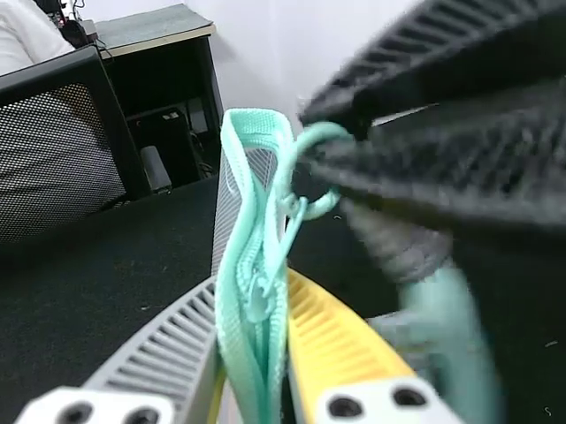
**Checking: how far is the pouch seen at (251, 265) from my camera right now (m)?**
The camera is 0.111m from the pouch seen at (251, 265).

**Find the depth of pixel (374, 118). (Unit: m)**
I'd say 0.101m.

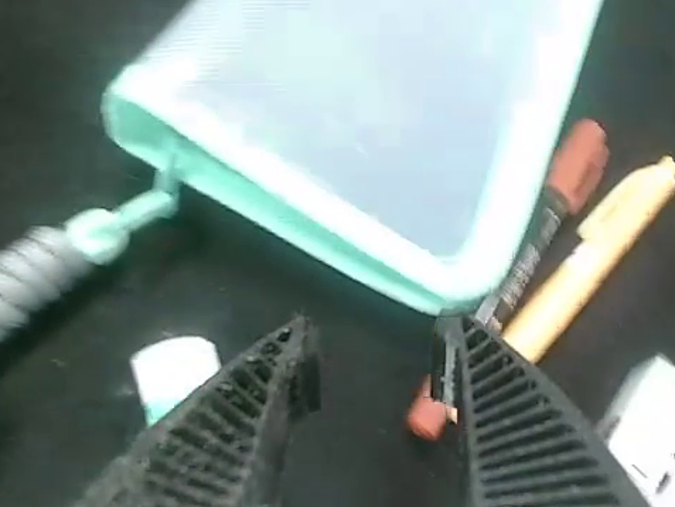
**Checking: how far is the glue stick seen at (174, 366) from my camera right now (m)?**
The camera is 0.165m from the glue stick seen at (174, 366).

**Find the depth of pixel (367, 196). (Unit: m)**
I'd say 0.210m.

